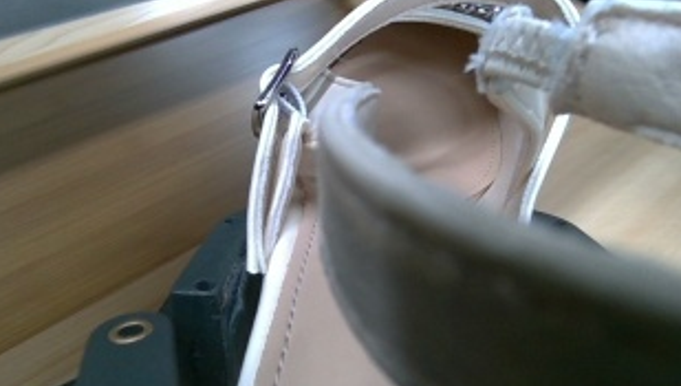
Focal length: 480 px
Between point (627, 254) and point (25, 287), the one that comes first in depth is point (25, 287).
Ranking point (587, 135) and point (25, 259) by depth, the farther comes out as point (587, 135).
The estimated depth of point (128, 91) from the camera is 32 cm.
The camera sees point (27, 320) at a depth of 21 cm.
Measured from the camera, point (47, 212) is 25 cm away.
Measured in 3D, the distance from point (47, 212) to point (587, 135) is 33 cm.
